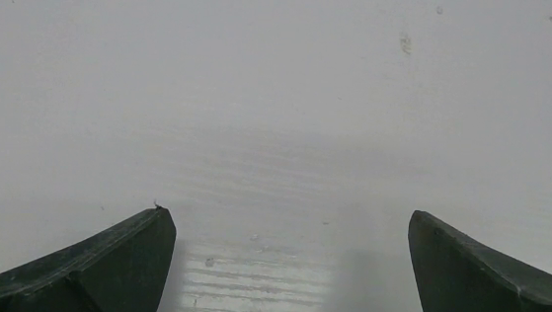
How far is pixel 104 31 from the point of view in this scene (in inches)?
8.42

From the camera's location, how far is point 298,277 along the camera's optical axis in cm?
17.7

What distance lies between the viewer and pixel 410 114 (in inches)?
8.46

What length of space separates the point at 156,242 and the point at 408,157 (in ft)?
0.41

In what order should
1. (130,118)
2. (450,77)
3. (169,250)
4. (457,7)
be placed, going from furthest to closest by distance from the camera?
1. (457,7)
2. (450,77)
3. (130,118)
4. (169,250)

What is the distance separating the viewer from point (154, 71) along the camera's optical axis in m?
0.21

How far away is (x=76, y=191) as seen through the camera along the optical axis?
7.14 inches

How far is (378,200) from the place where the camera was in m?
0.19

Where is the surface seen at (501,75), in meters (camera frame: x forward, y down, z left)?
(0.231, -0.045, -0.125)

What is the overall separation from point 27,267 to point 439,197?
0.17m

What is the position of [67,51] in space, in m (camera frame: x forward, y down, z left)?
(0.207, -0.048, 0.097)

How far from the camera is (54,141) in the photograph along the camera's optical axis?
0.19 m

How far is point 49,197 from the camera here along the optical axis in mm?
179

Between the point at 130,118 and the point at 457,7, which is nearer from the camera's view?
the point at 130,118

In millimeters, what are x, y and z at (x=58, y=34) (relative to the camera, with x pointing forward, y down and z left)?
(210, -58, 102)

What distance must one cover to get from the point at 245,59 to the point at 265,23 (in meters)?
0.03

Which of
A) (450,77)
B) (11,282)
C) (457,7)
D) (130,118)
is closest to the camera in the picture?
(11,282)

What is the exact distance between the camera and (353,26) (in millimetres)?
233

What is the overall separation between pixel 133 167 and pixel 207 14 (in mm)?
90

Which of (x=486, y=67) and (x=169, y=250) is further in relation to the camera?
(x=486, y=67)

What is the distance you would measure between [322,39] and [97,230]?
14.3 cm

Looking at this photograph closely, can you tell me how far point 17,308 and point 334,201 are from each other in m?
0.14

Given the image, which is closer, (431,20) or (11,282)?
(11,282)
